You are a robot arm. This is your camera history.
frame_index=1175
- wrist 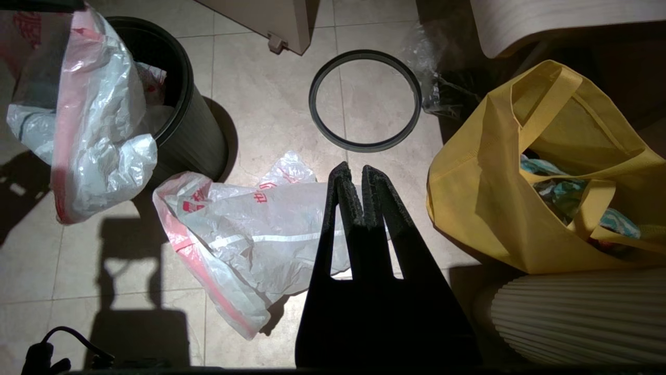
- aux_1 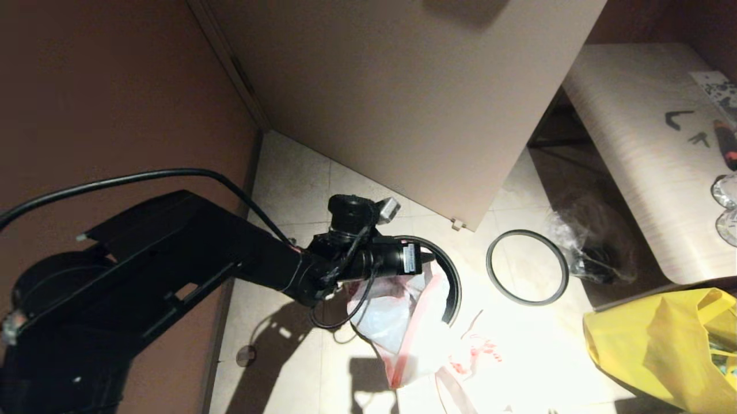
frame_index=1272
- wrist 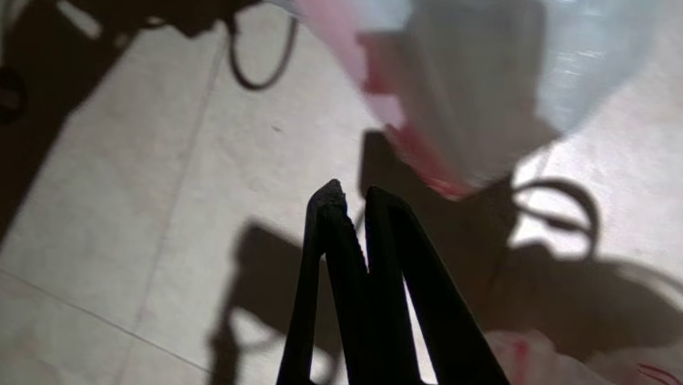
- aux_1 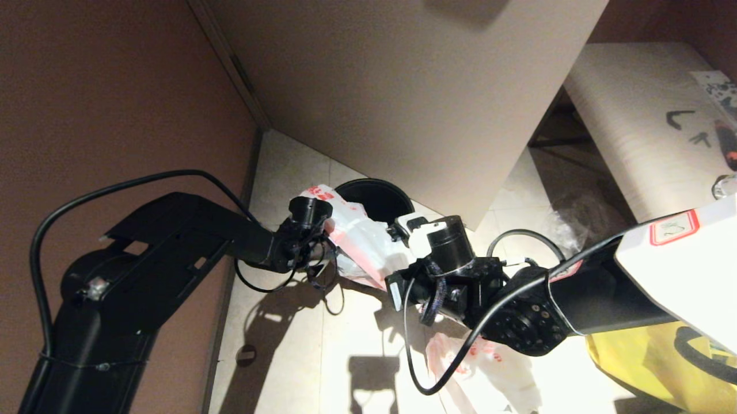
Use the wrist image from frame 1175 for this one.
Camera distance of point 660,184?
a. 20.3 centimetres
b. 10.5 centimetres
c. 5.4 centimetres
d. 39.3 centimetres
d. 39.3 centimetres

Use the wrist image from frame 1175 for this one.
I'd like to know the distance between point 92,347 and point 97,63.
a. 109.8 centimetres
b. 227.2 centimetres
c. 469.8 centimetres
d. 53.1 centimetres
d. 53.1 centimetres

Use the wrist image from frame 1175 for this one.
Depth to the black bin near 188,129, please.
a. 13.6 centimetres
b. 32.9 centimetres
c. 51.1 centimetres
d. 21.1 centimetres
c. 51.1 centimetres

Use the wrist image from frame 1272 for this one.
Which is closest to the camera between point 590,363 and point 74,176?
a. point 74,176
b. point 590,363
b. point 590,363

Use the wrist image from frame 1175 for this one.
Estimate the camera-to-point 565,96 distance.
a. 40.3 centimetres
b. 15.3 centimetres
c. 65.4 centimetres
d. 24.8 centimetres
a. 40.3 centimetres

